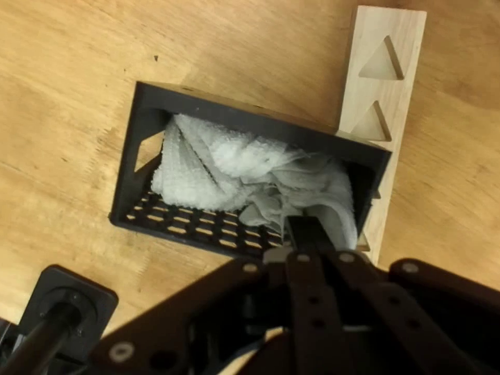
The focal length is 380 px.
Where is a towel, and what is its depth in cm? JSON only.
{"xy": [228, 170], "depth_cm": 22.2}
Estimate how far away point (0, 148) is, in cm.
33.2
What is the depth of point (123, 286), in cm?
36.3
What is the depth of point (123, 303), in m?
0.368
